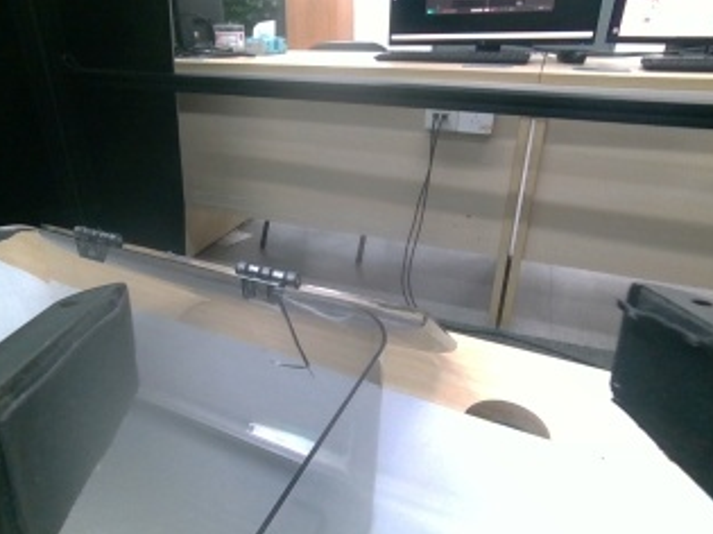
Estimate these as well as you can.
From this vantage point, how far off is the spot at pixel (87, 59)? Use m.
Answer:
Approximately 1.208 m.
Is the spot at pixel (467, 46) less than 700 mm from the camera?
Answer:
No.
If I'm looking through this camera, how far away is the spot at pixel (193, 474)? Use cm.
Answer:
Depth: 23.2 cm.
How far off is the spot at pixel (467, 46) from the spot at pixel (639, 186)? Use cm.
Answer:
That's roughly 67.4 cm.
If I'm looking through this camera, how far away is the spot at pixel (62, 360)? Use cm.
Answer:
About 6.5 cm from the camera.
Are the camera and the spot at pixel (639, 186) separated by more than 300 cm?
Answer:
No.
